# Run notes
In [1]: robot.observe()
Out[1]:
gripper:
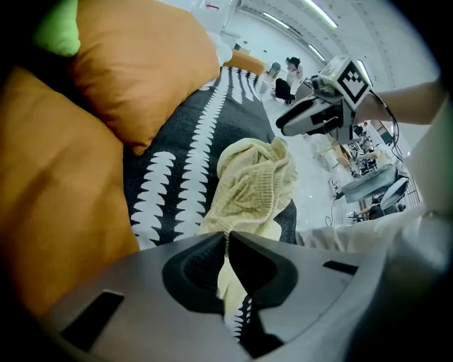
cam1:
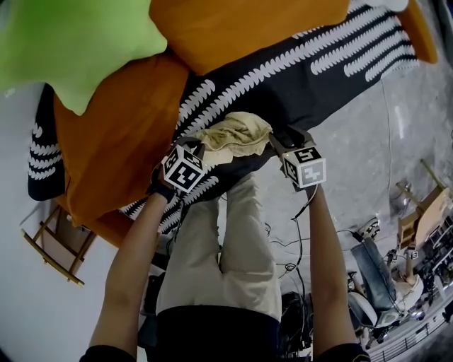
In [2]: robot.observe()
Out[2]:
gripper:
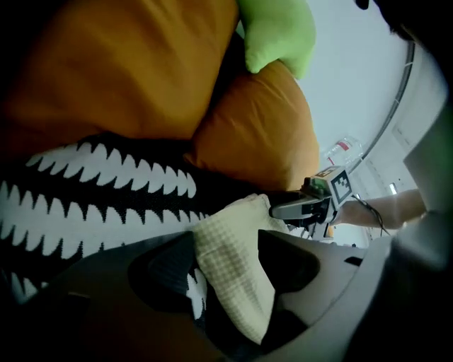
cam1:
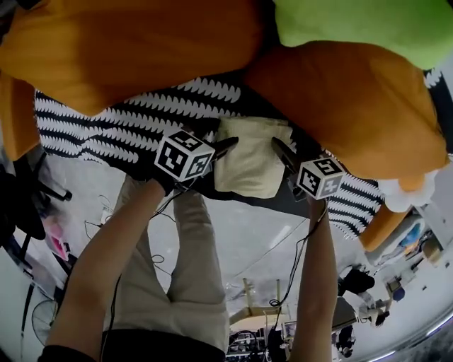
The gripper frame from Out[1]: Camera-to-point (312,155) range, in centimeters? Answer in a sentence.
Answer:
The camera depth at point (312,155) is 146.5 centimetres.
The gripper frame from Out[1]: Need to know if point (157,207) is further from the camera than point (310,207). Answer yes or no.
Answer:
no
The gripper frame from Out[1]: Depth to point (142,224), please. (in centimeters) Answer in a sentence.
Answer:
Point (142,224) has a depth from the camera of 13.6 centimetres.
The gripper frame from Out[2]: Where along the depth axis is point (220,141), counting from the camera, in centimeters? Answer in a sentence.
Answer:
The picture puts point (220,141) at a depth of 17.1 centimetres.
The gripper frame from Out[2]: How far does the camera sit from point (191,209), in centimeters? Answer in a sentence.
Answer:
In camera coordinates, point (191,209) has a depth of 13.4 centimetres.
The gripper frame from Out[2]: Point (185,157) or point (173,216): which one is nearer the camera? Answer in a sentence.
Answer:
Between point (173,216) and point (185,157), the nearer to the camera turns out to be point (173,216).
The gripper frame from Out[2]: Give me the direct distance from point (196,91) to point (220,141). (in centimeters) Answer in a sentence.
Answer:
Measured in 3D, the distance from point (196,91) to point (220,141) is 8.4 centimetres.
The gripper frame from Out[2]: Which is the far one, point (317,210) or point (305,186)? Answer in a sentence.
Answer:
Between point (317,210) and point (305,186), the more distant from the lens is point (305,186).
